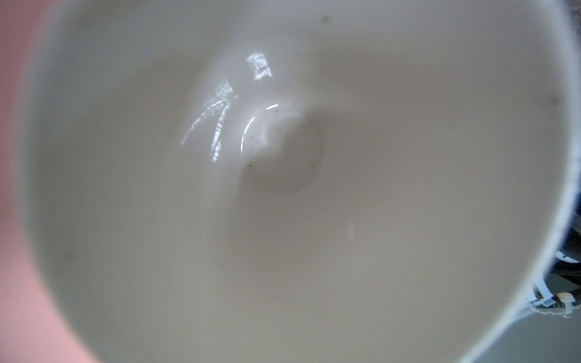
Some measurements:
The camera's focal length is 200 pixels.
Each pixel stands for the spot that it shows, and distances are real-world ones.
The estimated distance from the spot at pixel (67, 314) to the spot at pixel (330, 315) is 92 mm.
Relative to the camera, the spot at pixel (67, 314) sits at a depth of 71 mm.
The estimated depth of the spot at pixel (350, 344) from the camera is 62 mm.
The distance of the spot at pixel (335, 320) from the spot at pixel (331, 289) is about 53 mm.
